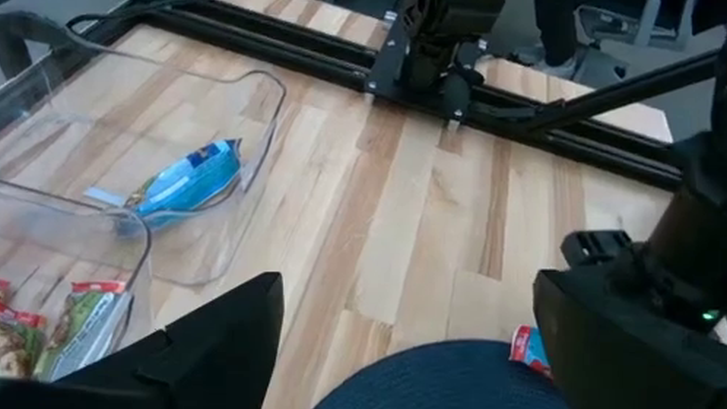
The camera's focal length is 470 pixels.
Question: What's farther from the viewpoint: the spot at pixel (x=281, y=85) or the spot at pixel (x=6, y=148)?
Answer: The spot at pixel (x=281, y=85).

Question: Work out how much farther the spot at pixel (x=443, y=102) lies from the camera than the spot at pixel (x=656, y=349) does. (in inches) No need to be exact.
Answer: 20 inches.

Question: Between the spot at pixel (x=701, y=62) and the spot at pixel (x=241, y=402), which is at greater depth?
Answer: The spot at pixel (x=701, y=62).

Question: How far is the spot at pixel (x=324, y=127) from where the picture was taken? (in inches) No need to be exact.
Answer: 21 inches.

